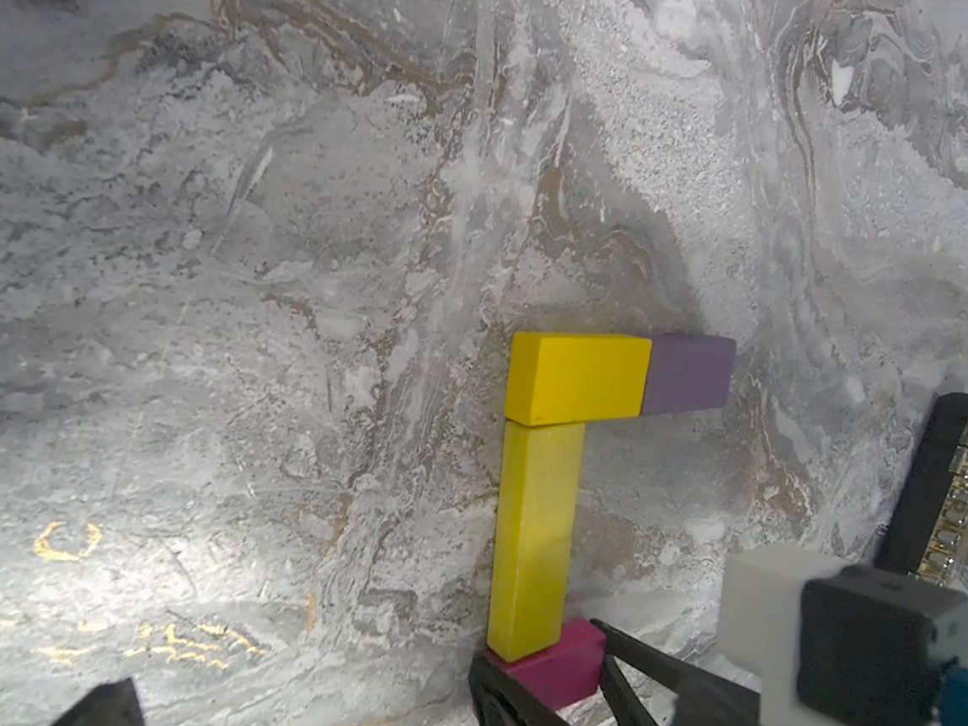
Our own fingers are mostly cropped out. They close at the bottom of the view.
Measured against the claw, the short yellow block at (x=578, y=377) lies right.
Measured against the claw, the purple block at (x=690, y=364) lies right.
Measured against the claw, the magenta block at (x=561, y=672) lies right.
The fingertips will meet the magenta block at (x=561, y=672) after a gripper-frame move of 6 cm to the right, 11 cm down and 10 cm forward.
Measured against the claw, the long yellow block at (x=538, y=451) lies right.
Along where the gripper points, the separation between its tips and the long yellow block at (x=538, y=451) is 11 cm.
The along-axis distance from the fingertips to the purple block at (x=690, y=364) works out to 16 cm.
